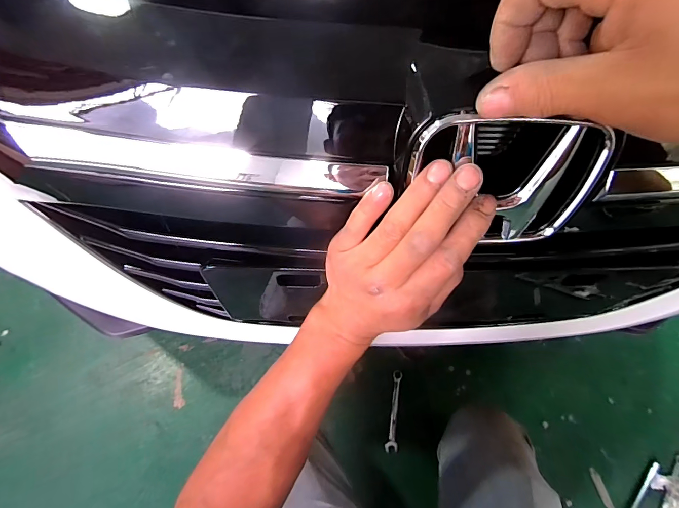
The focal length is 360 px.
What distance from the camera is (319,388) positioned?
0.998ft

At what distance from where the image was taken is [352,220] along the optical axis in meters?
0.243

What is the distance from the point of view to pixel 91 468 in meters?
0.792

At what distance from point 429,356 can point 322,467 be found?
43.4cm

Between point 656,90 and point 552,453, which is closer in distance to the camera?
point 656,90

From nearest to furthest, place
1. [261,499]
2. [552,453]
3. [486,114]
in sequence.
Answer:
1. [486,114]
2. [261,499]
3. [552,453]

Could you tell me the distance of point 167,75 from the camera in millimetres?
211

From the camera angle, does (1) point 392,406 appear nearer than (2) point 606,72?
No

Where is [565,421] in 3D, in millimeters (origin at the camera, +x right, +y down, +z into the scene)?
(529, 393, 854)

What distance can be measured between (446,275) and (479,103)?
0.100m

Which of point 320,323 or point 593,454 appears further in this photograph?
point 593,454

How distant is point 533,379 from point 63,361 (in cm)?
116.7

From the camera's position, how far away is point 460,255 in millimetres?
225

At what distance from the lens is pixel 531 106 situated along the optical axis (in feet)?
0.577

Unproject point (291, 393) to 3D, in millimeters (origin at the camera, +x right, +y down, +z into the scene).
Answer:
(-40, 116, 302)

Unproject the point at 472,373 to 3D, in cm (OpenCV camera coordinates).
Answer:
(32.7, 29.3, 89.7)

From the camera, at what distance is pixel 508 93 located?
0.589ft

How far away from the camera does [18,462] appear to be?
0.799m

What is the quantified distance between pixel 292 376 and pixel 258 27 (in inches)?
9.98

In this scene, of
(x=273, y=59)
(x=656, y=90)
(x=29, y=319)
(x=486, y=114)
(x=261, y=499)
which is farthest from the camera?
(x=29, y=319)

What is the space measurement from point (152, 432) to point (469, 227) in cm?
87.8

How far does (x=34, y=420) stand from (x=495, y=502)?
99.0 cm

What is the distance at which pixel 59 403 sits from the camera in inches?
34.16
